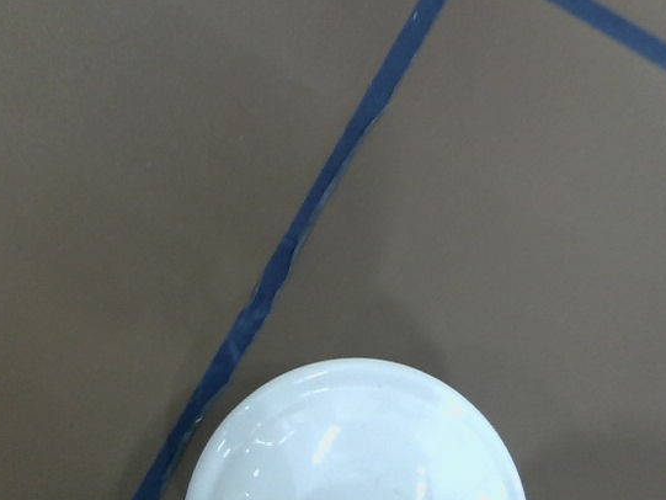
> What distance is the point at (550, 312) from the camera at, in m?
0.217 meters
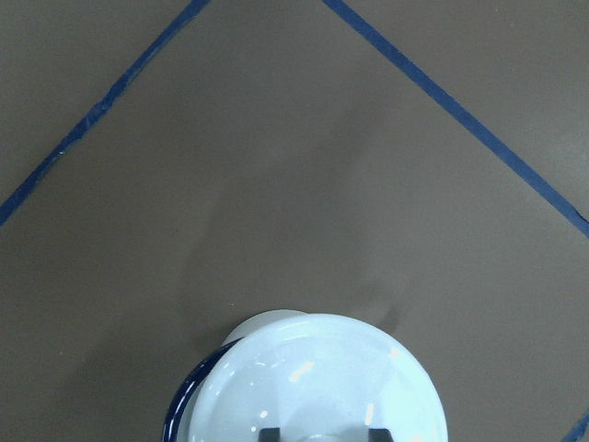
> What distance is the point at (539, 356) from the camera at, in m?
0.293 meters
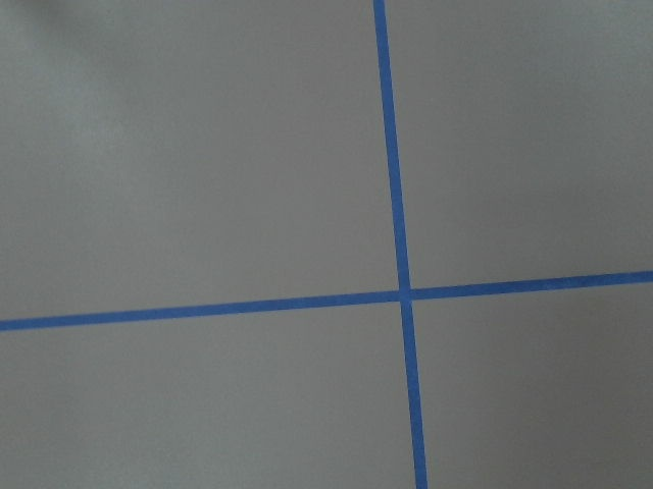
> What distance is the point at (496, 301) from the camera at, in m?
0.393 meters
